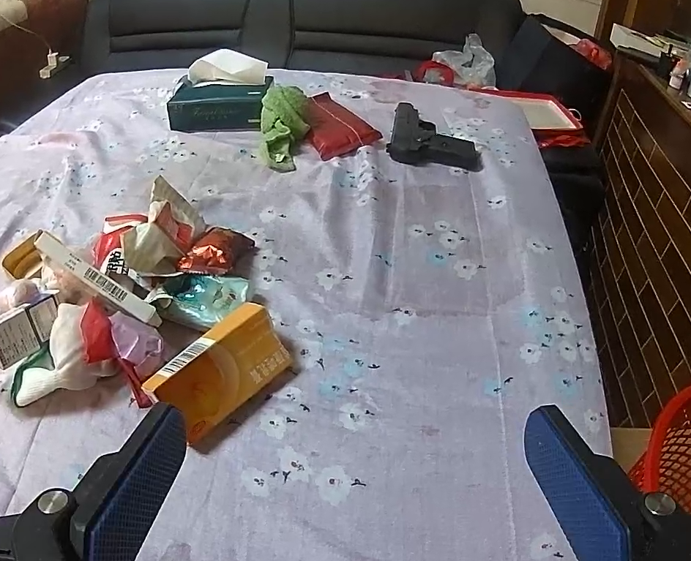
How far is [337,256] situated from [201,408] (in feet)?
0.640

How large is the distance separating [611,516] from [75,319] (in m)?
0.335

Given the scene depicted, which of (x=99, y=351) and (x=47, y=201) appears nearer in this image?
(x=99, y=351)

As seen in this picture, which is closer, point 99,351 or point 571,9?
point 99,351

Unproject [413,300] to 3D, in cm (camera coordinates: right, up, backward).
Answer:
(5.7, -1.7, -37.8)

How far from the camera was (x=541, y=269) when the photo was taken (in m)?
0.403

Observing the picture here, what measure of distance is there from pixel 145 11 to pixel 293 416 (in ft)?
6.008

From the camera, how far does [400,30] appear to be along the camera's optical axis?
4.474ft

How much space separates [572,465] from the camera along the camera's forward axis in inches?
3.18

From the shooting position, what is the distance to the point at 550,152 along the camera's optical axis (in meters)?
1.043

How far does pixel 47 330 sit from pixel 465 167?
49.0 cm

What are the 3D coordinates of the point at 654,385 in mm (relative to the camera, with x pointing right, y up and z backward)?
(596, -203, -702)

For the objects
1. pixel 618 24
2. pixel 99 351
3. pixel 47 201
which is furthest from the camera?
pixel 618 24

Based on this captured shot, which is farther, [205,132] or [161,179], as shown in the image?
[205,132]

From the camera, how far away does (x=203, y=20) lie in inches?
56.97

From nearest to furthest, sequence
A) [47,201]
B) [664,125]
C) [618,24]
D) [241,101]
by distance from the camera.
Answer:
[47,201]
[241,101]
[664,125]
[618,24]

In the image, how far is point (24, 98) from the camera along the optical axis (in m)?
1.365

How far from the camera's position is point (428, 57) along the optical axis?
1.374m

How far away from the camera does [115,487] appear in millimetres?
73

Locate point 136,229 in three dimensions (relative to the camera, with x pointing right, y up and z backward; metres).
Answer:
(-0.173, 0.042, -0.341)

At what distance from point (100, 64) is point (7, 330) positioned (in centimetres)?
177.3

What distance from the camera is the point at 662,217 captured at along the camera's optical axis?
2.384 feet

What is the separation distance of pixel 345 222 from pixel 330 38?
1.255 meters
